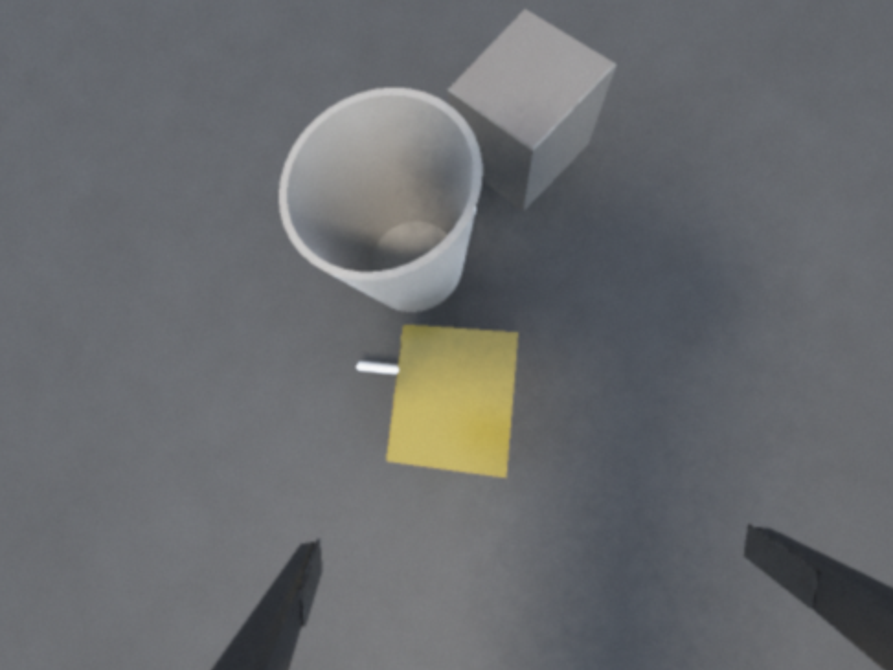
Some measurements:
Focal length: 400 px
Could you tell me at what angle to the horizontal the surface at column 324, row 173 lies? 81 deg
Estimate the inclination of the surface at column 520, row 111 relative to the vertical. 90 deg
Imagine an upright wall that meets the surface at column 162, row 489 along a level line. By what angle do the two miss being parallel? 90 deg
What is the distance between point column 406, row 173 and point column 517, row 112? 5 cm
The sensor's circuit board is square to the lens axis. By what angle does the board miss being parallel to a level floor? 14 deg
